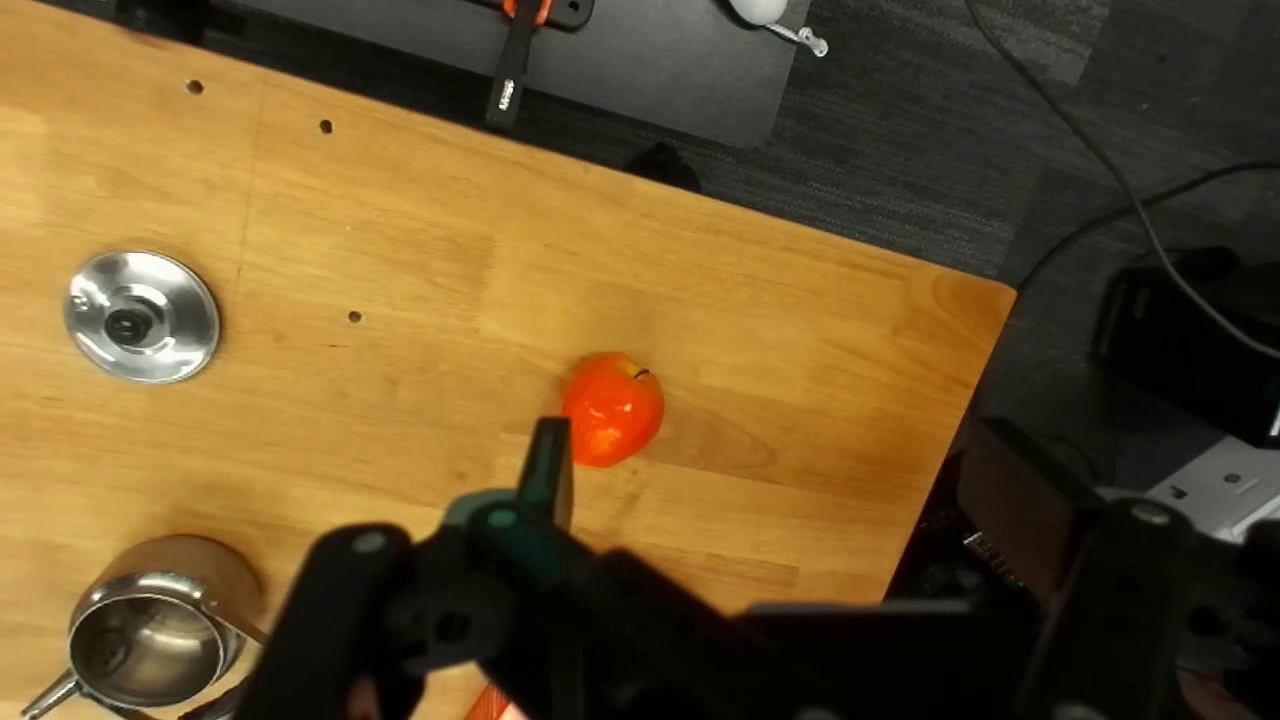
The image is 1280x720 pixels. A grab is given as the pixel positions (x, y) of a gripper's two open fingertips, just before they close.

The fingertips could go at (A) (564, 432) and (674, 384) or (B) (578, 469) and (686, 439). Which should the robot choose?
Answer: A

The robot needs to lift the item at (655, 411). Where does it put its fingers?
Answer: [[566, 425], [673, 386]]

